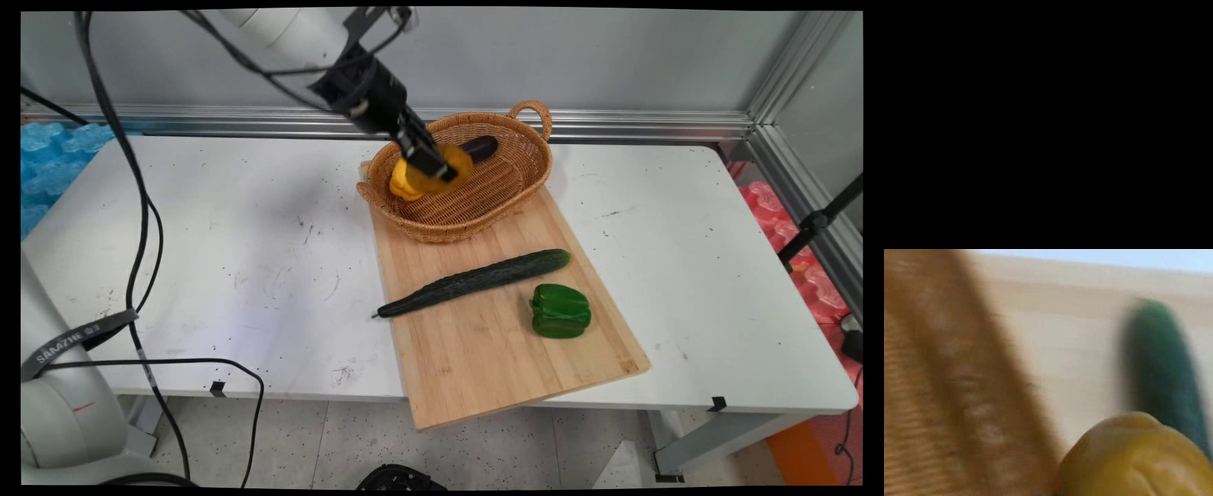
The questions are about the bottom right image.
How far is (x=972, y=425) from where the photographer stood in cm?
40.6

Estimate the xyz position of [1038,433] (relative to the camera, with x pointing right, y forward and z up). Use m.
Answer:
(-0.006, 0.377, -0.034)

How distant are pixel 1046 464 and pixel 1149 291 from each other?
0.540 ft

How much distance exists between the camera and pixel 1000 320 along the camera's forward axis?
39.8cm

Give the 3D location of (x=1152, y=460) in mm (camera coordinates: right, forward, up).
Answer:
(25, 163, -21)

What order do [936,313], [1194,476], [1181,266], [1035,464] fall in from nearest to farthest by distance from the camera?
[1194,476]
[1035,464]
[936,313]
[1181,266]

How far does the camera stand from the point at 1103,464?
6.52 inches

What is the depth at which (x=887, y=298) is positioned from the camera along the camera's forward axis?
437mm

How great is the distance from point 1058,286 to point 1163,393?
109 millimetres

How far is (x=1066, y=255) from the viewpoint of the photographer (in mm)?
479

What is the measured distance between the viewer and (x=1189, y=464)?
0.545 feet

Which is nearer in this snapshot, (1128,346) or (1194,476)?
(1194,476)

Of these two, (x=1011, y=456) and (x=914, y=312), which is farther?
(x=914, y=312)

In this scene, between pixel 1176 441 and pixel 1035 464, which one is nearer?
pixel 1176 441

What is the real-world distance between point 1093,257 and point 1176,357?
0.104m

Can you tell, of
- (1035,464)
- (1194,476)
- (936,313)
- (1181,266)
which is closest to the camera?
(1194,476)

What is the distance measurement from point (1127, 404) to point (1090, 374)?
3.1 cm

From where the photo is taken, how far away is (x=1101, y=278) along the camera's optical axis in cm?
47.4

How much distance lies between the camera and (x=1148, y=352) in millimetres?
440

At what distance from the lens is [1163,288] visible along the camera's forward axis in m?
0.477

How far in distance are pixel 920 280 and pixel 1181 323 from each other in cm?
17.6

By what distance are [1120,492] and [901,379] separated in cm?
28.5

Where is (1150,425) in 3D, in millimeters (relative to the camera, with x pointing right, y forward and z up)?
(28, 186, -15)
